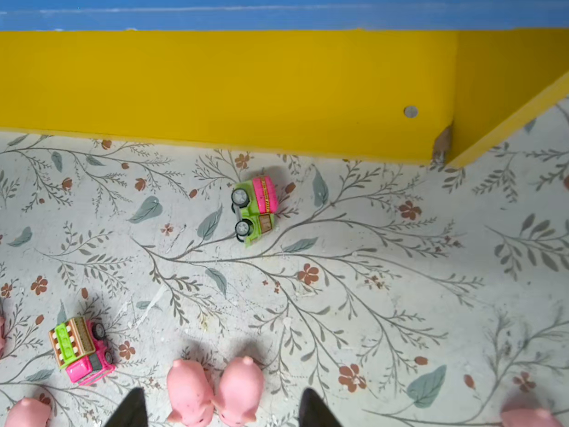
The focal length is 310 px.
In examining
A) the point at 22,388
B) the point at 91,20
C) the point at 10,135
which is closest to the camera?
the point at 91,20

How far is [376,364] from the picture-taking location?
23.9cm

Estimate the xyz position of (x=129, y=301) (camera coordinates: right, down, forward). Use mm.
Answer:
(-135, 72, 245)

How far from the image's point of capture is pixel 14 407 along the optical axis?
0.670ft

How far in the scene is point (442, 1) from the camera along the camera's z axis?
0.448ft

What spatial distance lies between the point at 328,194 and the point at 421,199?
0.227 feet

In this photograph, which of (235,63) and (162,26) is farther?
(235,63)

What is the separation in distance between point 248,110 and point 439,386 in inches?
9.60

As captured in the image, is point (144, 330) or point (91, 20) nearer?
point (91, 20)

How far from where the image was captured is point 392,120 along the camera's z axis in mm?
268

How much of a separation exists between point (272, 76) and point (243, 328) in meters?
0.201

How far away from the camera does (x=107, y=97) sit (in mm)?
276

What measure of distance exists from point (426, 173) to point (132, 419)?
0.851 ft

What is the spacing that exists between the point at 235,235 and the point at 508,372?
21.0 centimetres

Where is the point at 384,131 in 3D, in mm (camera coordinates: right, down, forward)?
(75, -60, 267)

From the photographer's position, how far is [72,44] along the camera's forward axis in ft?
0.939

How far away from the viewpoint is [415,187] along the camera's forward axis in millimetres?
268

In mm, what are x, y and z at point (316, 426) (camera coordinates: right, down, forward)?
(8, 52, 81)

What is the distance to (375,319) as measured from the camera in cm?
24.6

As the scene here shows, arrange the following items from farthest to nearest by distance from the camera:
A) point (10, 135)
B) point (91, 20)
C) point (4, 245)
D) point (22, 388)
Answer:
point (10, 135) → point (4, 245) → point (22, 388) → point (91, 20)

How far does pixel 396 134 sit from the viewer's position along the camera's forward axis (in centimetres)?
26.6

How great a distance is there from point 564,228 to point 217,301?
25.4 centimetres

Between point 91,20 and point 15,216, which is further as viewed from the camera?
point 15,216
